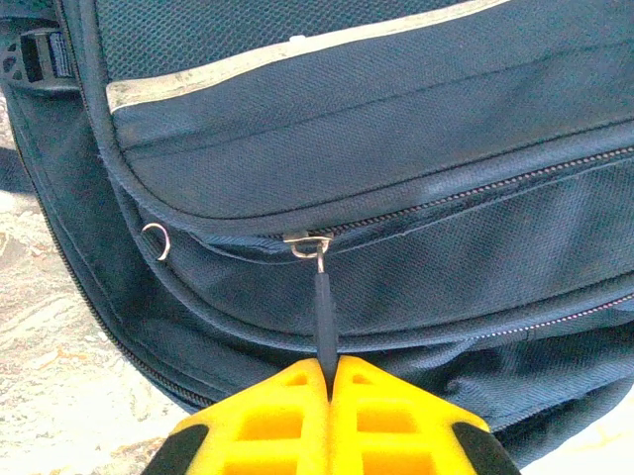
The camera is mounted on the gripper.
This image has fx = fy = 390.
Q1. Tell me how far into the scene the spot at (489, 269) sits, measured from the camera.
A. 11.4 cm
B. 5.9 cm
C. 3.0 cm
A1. A.

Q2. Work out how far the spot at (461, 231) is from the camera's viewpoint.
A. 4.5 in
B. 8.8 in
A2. A.

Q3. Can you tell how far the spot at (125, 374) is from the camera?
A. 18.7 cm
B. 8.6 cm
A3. A.

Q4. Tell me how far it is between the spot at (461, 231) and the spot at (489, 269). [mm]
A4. 14 mm

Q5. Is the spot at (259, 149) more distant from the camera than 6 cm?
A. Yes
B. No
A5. A.

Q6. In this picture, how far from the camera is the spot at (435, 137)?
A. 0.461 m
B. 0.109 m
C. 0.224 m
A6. B.

